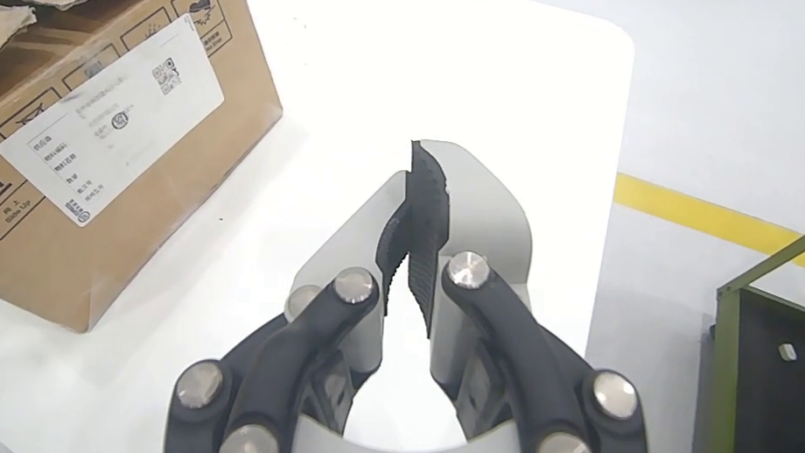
- If this photo were flipped left-to-right, on which side would the box at (x=80, y=44) appear, left or right?
- right
- Suppose the box at (x=80, y=44) gets nudged to the left in the picture; would it end up more centred?
- no
